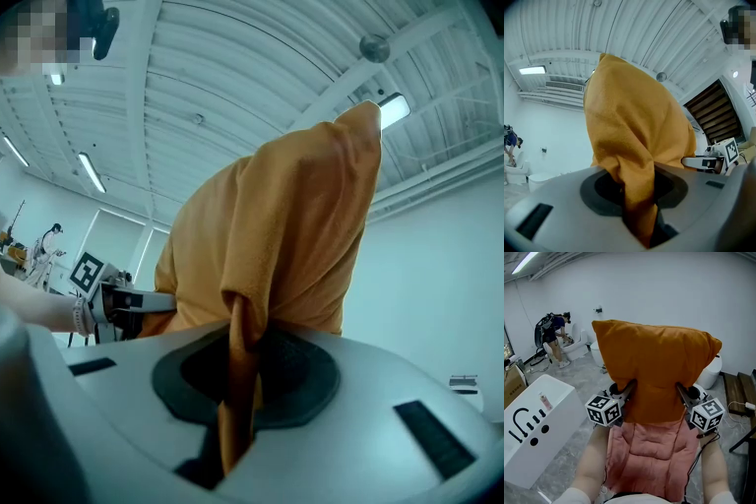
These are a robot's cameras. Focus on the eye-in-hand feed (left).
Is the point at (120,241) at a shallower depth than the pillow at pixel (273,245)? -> No.
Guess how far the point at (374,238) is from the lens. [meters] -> 1.720 meters.
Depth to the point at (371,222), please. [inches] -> 69.6 inches.
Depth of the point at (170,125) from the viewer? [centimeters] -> 132.4 centimeters.
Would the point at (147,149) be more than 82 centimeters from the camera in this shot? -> Yes.
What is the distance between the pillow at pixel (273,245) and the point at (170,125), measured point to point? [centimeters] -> 220.0 centimeters.
